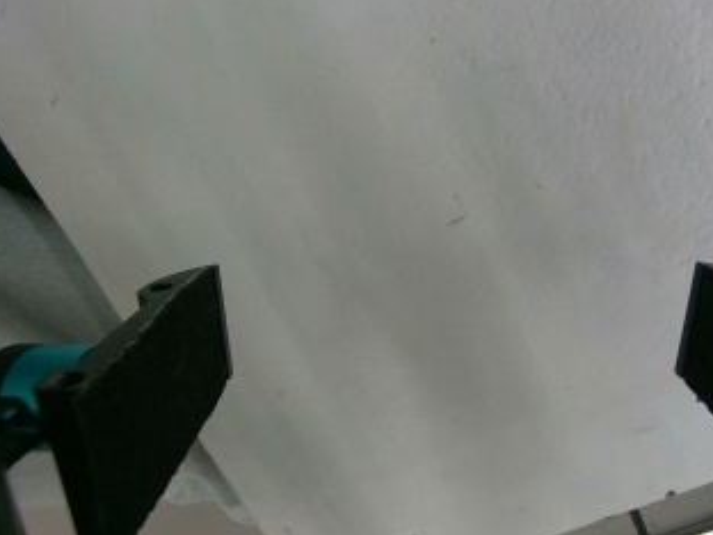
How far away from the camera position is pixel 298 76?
0.419 feet

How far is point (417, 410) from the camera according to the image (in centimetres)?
14.5

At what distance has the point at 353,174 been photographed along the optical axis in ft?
0.432

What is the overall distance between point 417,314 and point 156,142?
8.3cm

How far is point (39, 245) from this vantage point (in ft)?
0.800

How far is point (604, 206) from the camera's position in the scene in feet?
0.416

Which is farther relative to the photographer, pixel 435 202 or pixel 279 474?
pixel 279 474

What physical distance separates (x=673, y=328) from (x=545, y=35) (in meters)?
0.087

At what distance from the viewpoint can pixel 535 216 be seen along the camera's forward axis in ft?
0.423

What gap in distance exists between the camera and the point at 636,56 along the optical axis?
118 millimetres

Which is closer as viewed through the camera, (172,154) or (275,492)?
(172,154)

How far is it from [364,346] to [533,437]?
0.189 ft

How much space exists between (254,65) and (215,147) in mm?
23

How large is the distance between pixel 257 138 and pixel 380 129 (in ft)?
0.106

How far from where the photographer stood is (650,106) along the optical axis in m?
0.120

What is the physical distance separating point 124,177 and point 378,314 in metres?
0.078

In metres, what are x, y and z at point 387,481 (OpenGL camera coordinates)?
(0.010, -0.065, -0.151)

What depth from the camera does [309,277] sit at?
0.457 ft

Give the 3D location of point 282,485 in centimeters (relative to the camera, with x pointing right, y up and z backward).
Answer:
(-2.2, -6.7, -15.5)

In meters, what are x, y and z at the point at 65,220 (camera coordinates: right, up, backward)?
(-0.079, 0.013, -0.143)
